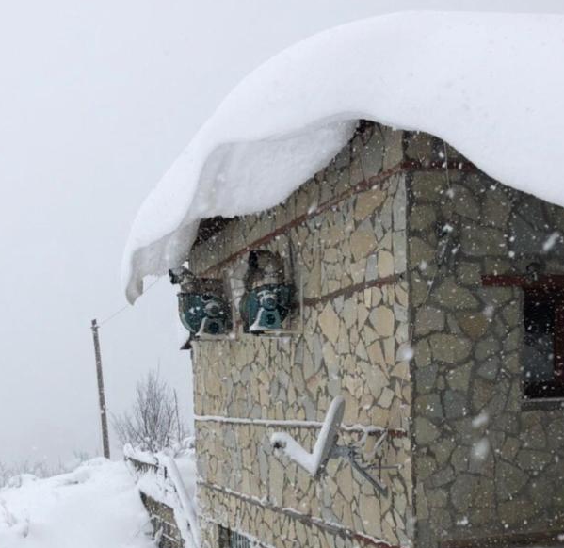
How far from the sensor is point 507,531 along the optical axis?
6.81 m

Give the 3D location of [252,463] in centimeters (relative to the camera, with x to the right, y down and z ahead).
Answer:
(-34, 220, 1048)

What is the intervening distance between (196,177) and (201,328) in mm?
3250

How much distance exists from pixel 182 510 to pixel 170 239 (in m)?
5.55

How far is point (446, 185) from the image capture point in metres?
6.84

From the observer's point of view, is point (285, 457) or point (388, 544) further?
point (285, 457)

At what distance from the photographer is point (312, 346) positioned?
341 inches

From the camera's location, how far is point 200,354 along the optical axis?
12768mm

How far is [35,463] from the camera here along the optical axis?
49716 mm

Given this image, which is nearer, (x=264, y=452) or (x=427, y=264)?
(x=427, y=264)

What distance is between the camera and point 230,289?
435 inches

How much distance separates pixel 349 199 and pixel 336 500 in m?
2.67

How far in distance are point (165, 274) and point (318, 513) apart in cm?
483

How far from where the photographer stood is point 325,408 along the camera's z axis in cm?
832

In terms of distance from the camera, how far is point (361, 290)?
24.8 feet

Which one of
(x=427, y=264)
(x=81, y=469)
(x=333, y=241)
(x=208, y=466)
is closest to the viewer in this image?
(x=427, y=264)

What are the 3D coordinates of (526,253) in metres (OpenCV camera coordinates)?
(1.87, -0.15, 7.01)

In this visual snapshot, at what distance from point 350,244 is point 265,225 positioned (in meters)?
2.32

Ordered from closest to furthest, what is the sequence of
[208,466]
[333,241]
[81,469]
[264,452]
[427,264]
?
1. [427,264]
2. [333,241]
3. [264,452]
4. [208,466]
5. [81,469]

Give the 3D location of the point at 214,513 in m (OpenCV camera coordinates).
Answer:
(-0.92, 3.26, 12.29)

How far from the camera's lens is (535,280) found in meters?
6.98

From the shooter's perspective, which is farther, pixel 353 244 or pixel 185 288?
pixel 185 288

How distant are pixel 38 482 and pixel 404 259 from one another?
18879 millimetres
